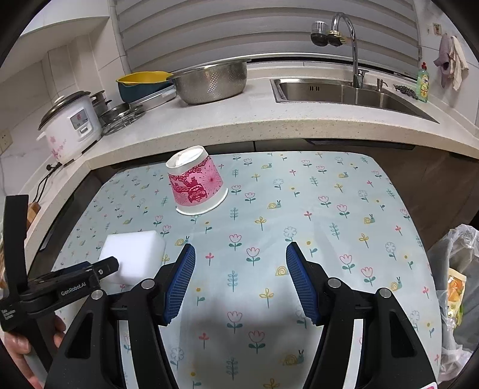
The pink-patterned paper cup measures 70mm across.
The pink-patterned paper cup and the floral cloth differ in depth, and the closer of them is the floral cloth.
